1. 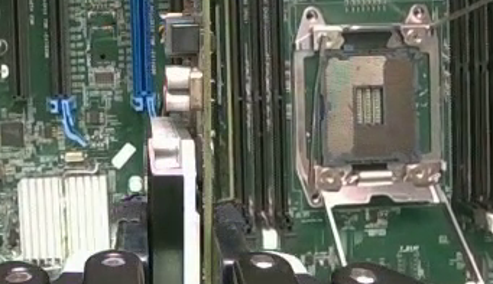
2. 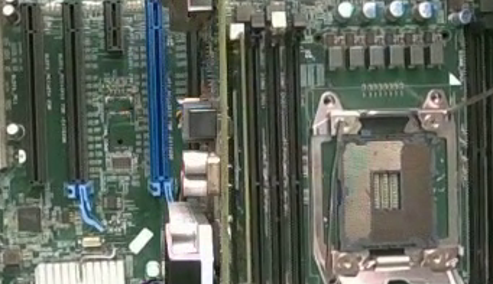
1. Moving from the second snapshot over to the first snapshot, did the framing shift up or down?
Down
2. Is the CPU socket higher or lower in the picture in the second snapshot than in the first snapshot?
Lower
